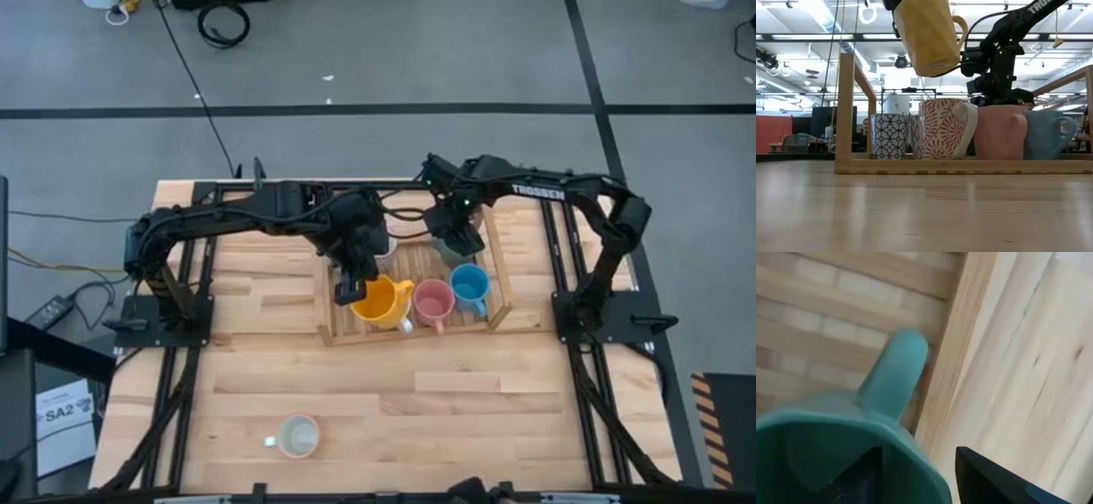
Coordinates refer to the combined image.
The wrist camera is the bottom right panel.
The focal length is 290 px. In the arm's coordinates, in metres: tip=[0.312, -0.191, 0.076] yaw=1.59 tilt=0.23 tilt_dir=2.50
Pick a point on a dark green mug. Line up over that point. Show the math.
Dark green mug: at (791, 468)
Going straight down, the gripper lands at: (922, 458)
Offset right in the picture ≈ -0.059 m
Offset up in the picture ≈ -0.020 m
Picture right, in the arm's axes = (cos(yaw), sin(yaw)) = (cos(1.59), sin(1.59)) = (-0.019, 1.000)
Picture up, in the arm's axes = (-sin(yaw), cos(yaw)) = (-1.000, -0.019)
Move = offset right · picture right + offset up · picture up = -0.059 · (-0.019, 1.000) + (-0.020) · (-1.000, -0.019) = (0.021, -0.059) m
Goal = tip + move = (0.312, -0.191) + (0.021, -0.059) = (0.333, -0.250) m
Distance to move = √(0.021² + (-0.059)²) = 0.063 m
Lined up to begin with (within 0.02 m)? 0.063 ≥ 0.02, so no
